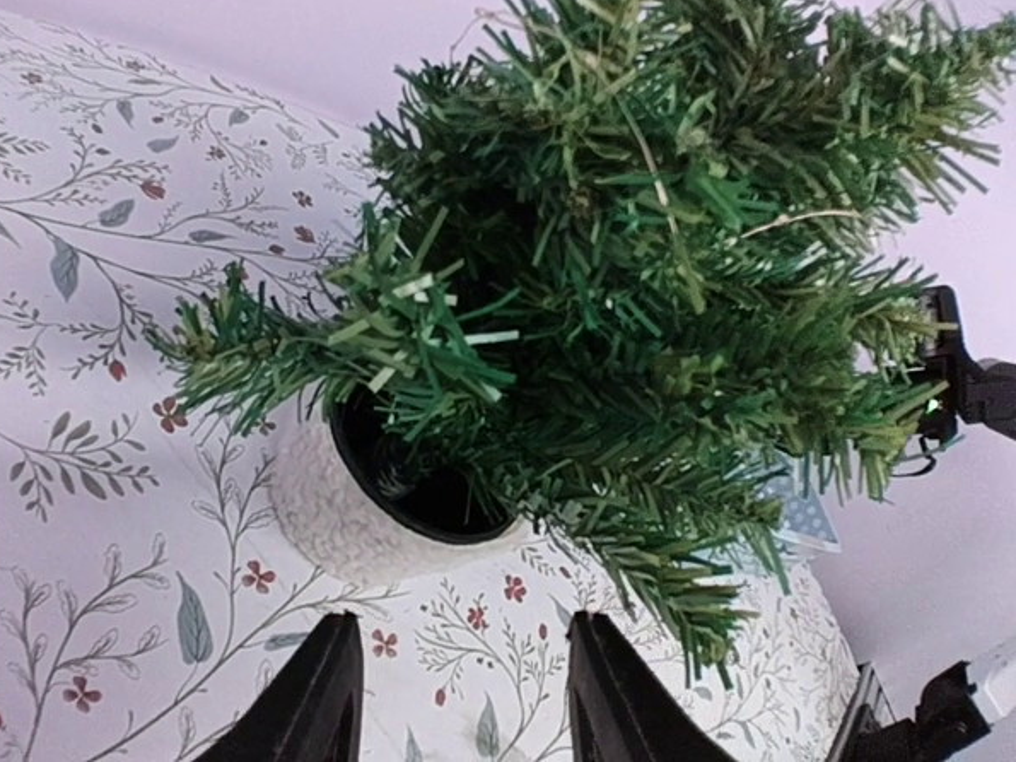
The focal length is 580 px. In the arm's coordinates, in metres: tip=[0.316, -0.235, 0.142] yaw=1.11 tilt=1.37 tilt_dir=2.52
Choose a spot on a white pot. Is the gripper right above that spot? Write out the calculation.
White pot: at (330, 521)
Where the gripper would land: (221, 725)
Gap right in the picture ≈ 0.012 m
Gap up in the picture ≈ 0.079 m
Picture right, in the arm's axes = (cos(yaw), sin(yaw)) = (cos(1.11), sin(1.11)) = (0.445, 0.896)
Picture up, in the arm's axes = (-sin(yaw), cos(yaw)) = (-0.896, 0.445)
Move = gap right × picture right + gap up × picture up = 0.012 × (0.445, 0.896) + 0.079 × (-0.896, 0.445) = (-0.065, 0.046) m
Target = tip + move = (0.316, -0.235) + (-0.065, 0.046) = (0.251, -0.189) m
Length of the move = √((-0.065)² + 0.046²) = 0.080 m
Lined up (within 0.02 m)? 0.080 ≥ 0.02, so no
